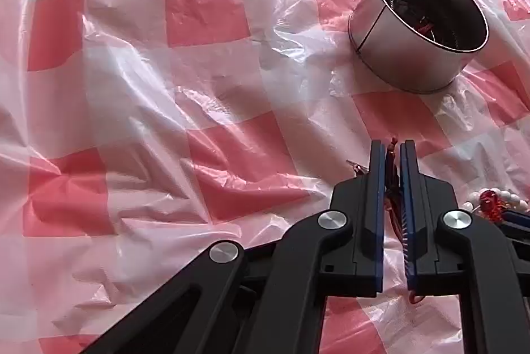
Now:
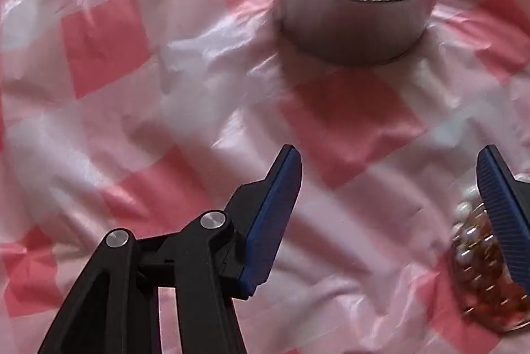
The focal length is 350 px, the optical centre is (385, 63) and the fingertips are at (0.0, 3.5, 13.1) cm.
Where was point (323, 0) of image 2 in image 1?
[405, 36]
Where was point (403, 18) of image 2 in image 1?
[450, 65]
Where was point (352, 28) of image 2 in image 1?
[417, 62]
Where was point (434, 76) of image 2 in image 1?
[458, 111]
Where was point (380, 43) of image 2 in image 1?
[429, 78]
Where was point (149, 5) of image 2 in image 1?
out of view
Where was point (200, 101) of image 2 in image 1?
[297, 83]
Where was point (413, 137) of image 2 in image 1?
[444, 147]
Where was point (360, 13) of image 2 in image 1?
[430, 54]
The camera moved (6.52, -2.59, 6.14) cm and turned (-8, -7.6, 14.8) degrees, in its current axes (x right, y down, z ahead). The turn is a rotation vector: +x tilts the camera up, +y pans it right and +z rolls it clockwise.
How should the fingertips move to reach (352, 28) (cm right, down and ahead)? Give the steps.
Match in image 1: (417, 62)
Lens distortion: small
Without the rotation = (417, 62) rotated by (8, 7.6, -14.8) degrees = (457, -2)
Disparity in x = 457 - 352 = 105 px
Pixels from centre = 457 - 385 = 72 px
Depth = (focal length · move right - pixels from centre · move ahead) / disparity = (350 · 6.52 - 72 · 6.14) / 105 = (2282 - 442.08) / 105 = 1839.92 / 105 = 17.5 cm
Right of the camera = (x - centre x) · depth / focal length = (352 - 385) · 17.5 / 350 = -1.6 cm
Down from the camera = (y - centre y) · depth / focal length = (28 - 63) · 17.5 / 350 = -1.8 cm
From the fingertips = (right, down, depth) - fingertips = (-1.6, -1.8, 17.5) - (0.0, 3.5, 13.1) = (-1.6, -5.3, 4.4) cm
Between the fingers? no
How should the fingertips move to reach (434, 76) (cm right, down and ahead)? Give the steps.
Match in image 1: (458, 111)
Lens distortion: small
Without the rotation = (458, 111) rotated by (8, 7.6, -14.8) degrees = (511, 36)
Disparity in x = 511 - 434 = 77 px
Pixels from centre = 511 - 385 = 126 px
Depth = (focal length · move right - pixels from centre · move ahead) / disparity = (350 · 6.52 - 126 · 6.14) / 77 = (2282 - 773.64) / 77 = 1508.36 / 77 = 19.6 cm
Right of the camera = (x - centre x) · depth / focal length = (434 - 385) · 19.6 / 350 = 2.7 cm
Down from the camera = (y - centre y) · depth / focal length = (76 - 63) · 19.6 / 350 = 0.7 cm
From the fingertips = (right, down, depth) - fingertips = (2.7, 0.7, 19.6) - (0.0, 3.5, 13.1) = (2.7, -2.8, 6.5) cm
Between the fingers? no
